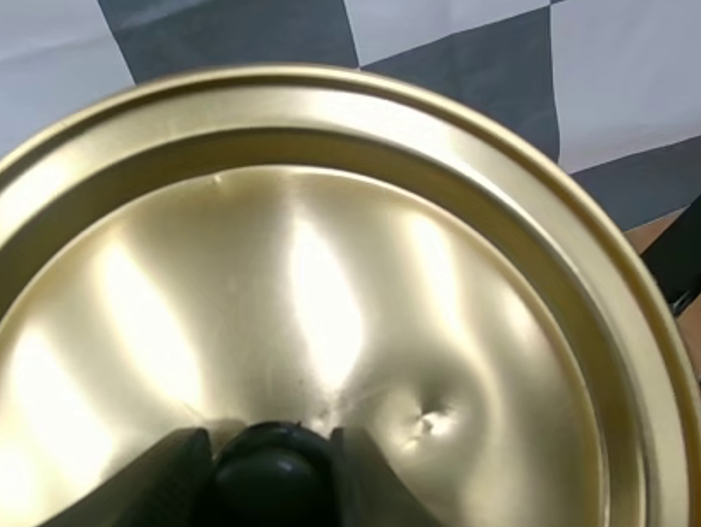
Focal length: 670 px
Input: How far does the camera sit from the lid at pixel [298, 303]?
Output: The lid at pixel [298, 303] sits 149 mm from the camera.
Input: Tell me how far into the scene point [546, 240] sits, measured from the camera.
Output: Seen from the camera, point [546, 240] lies at a depth of 145 mm.
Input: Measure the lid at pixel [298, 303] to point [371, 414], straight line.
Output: The actual distance between the lid at pixel [298, 303] and point [371, 414] is close to 29 mm.
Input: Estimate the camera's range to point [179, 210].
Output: Along the camera's viewing axis, point [179, 210] is 152 mm out.
